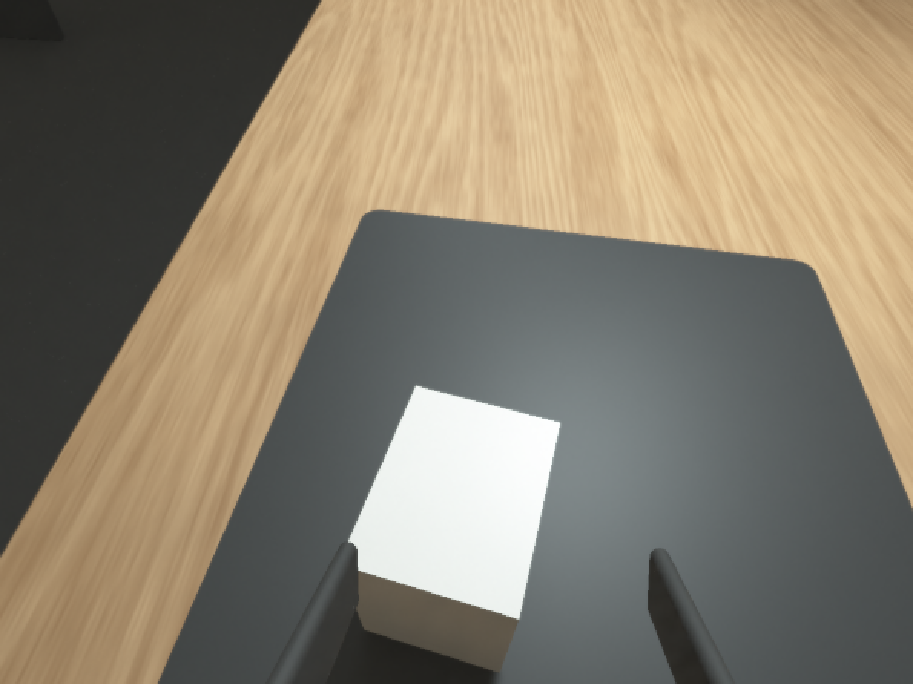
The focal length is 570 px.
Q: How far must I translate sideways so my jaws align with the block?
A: left by 17 millimeters
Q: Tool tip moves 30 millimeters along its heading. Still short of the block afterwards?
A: yes
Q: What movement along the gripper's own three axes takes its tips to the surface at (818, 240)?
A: right by 252 millimeters, up by 81 millimeters and forward by 336 millimeters
